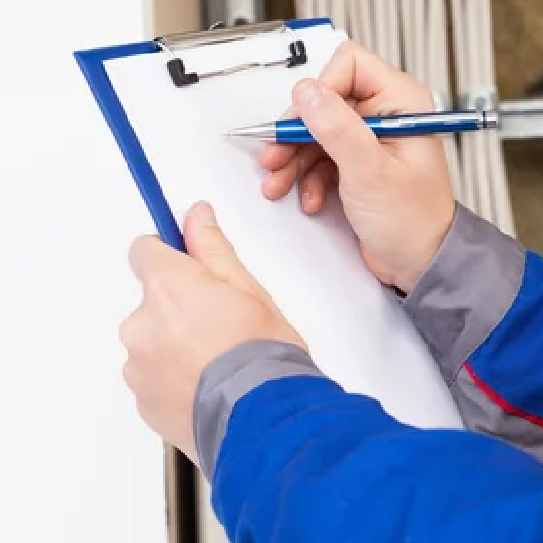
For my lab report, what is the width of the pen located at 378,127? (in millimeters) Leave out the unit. 10
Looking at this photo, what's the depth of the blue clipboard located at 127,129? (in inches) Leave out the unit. 40.3
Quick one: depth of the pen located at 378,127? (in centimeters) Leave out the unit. 107.9
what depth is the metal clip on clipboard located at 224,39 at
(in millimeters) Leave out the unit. 1090
